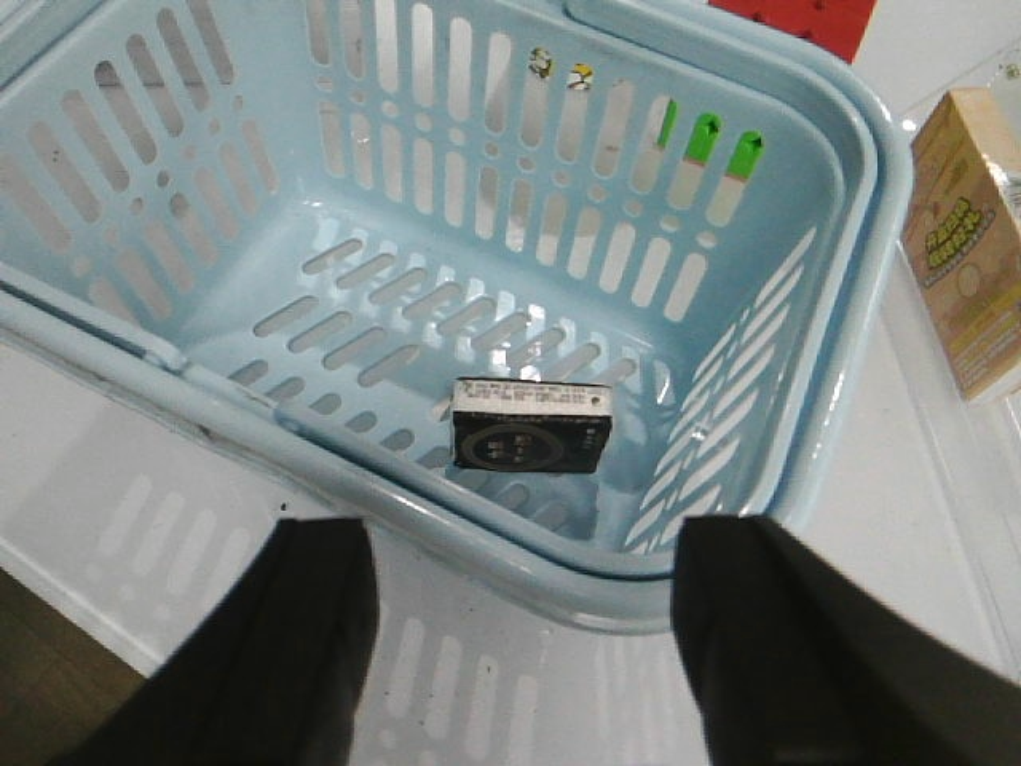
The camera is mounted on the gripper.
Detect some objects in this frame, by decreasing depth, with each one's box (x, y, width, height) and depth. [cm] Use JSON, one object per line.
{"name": "light blue plastic basket", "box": [0, 0, 909, 630], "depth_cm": 45.8}
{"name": "brown cardboard box", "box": [903, 88, 118, 313], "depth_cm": 42.9}

